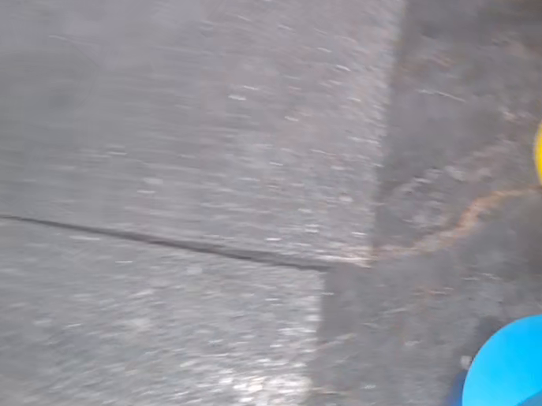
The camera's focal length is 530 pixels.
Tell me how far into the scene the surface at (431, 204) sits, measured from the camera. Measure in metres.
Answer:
It's roughly 0.326 m from the lens.
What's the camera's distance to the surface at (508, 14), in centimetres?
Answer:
Somewhere near 32.7 cm.
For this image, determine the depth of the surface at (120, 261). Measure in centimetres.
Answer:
The surface at (120, 261) sits about 39.4 cm away.
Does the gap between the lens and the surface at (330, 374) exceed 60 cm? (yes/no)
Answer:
No
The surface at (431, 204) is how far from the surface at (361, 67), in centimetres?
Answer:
That's roughly 9.6 cm.
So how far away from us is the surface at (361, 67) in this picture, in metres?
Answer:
It's roughly 0.355 m from the lens.
